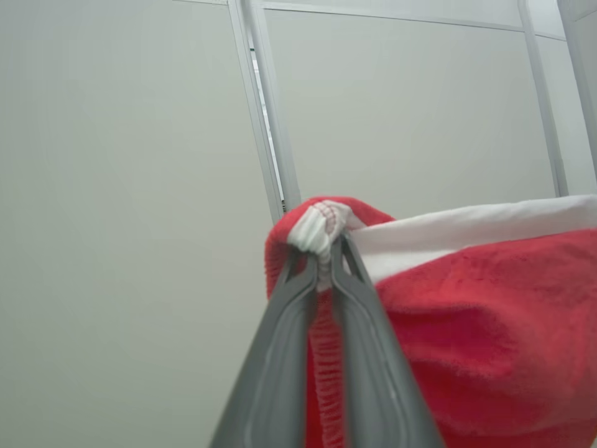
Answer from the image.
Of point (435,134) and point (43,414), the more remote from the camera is point (435,134).
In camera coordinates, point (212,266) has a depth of 645 millimeters.
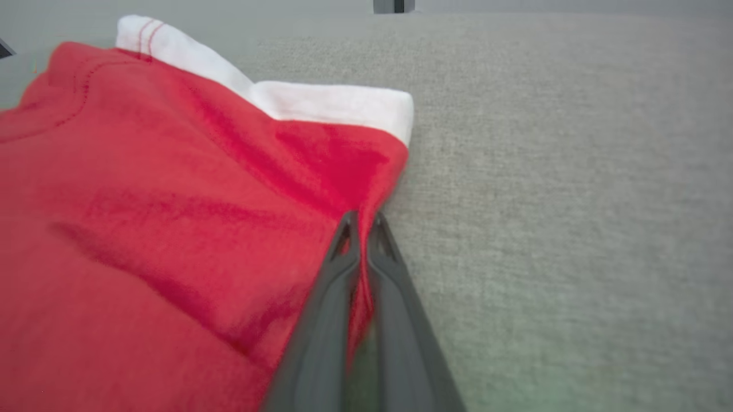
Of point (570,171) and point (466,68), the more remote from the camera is point (466,68).
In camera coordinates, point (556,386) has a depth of 69 millimeters.
